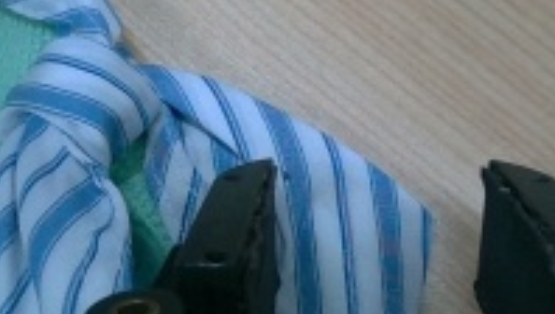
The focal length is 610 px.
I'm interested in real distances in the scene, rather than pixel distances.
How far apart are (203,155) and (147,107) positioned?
0.047 ft

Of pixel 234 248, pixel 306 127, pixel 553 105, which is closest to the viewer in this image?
pixel 234 248

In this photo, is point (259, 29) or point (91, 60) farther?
point (259, 29)

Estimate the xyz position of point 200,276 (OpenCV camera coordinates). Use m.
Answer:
(-0.009, 0.014, 0.070)

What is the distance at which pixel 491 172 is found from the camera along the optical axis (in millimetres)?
91

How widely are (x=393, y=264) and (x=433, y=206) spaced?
0.056ft

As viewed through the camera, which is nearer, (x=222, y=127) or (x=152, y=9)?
(x=222, y=127)

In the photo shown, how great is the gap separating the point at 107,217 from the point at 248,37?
0.190ft

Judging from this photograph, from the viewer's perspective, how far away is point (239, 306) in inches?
2.77

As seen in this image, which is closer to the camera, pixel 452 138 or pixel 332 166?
pixel 332 166

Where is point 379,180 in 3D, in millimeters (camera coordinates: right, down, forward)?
(19, 4, 110)

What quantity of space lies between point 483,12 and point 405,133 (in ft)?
0.107

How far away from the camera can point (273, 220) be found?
0.090 m

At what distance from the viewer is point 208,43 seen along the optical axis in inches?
5.25

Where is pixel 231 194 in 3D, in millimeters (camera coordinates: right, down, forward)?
(-6, 5, 85)

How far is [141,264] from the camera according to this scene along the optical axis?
0.318ft

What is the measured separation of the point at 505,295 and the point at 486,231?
0.035 ft

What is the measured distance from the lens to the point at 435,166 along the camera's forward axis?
0.120m

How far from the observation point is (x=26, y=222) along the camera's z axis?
10.6cm

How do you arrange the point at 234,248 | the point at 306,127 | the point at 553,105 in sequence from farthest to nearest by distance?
the point at 553,105
the point at 306,127
the point at 234,248

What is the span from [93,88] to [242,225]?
0.048m

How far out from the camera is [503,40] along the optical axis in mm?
126

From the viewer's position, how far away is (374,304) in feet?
0.346
